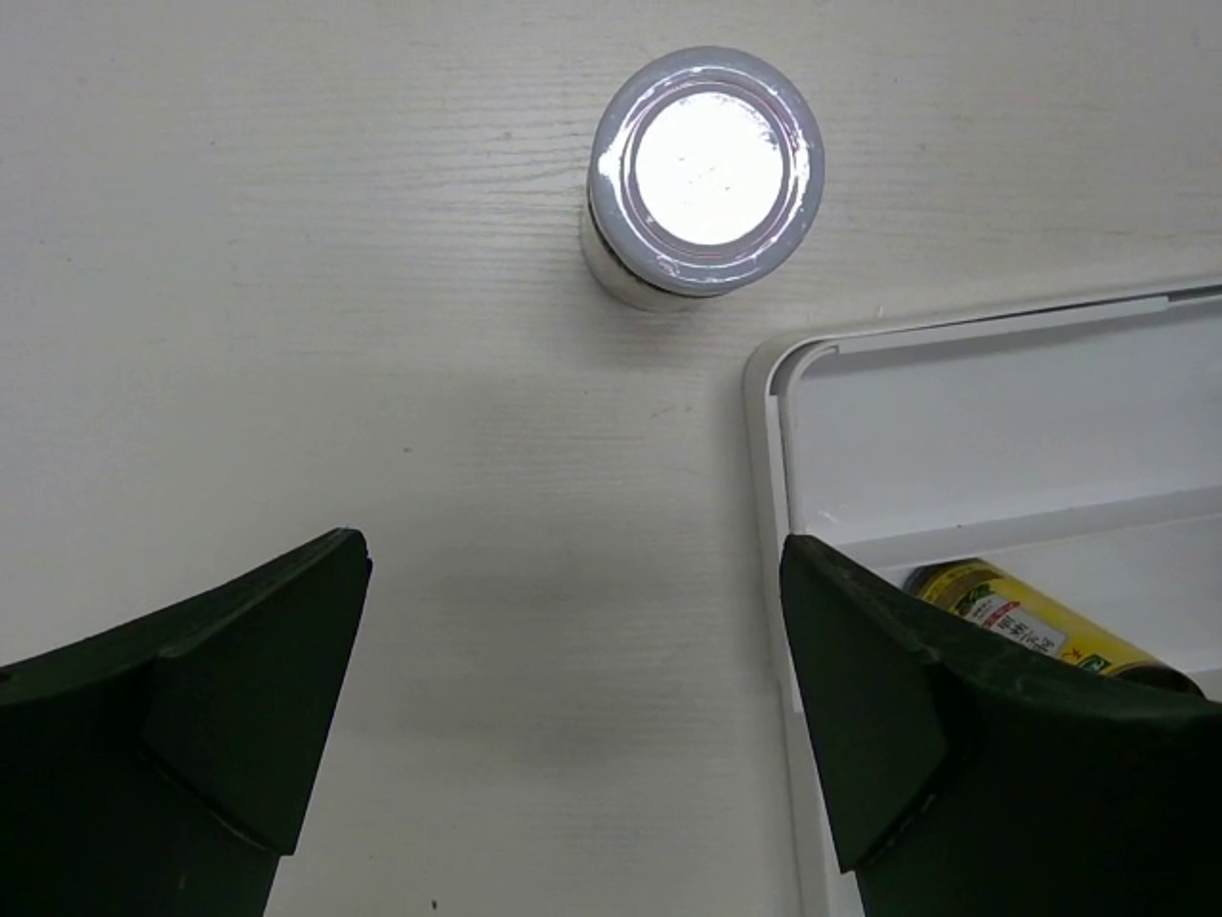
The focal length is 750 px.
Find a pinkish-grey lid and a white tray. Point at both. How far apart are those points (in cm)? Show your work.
Pinkish-grey lid: pixel (707, 161), depth ≈ 19.0 cm
White tray: pixel (1045, 440), depth ≈ 29.4 cm
Difference across the image ≈ 16.4 cm
Depth difference = 29.4 - 19.0 = 10.4 cm
Distance = √(difference across the image² + depth difference²) = √(16.4² + 10.4²) = 19.4 cm
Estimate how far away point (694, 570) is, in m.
0.305
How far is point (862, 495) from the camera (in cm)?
29.4
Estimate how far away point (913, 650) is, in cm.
8.6
